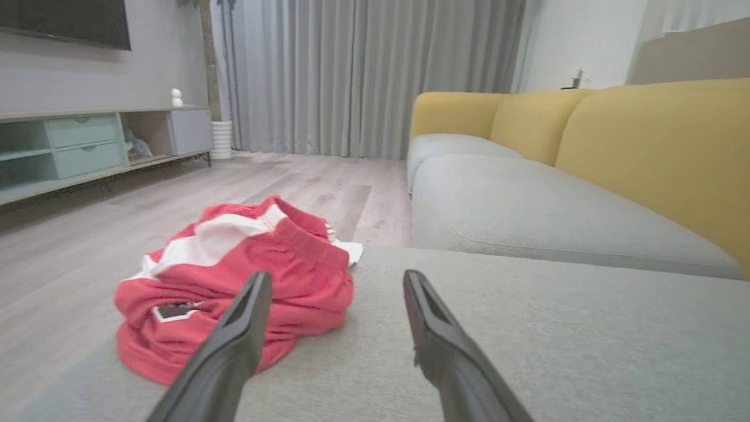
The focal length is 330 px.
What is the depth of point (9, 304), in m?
0.96
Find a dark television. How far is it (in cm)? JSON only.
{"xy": [77, 21], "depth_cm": 180.8}
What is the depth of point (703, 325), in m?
0.29
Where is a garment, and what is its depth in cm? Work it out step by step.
Pixel: (245, 240)
Edges: (117, 305), (348, 271)
Size in the image = sqrt((348 - 117)^2 + (305 - 271)^2) = 233 px
Real size: about 19.9 cm
Distance = focal length * real size / size in the image = 330 * 19.9 / 233 = 28.2 cm
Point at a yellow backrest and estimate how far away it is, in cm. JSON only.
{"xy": [664, 140], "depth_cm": 85.0}
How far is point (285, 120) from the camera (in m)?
3.69
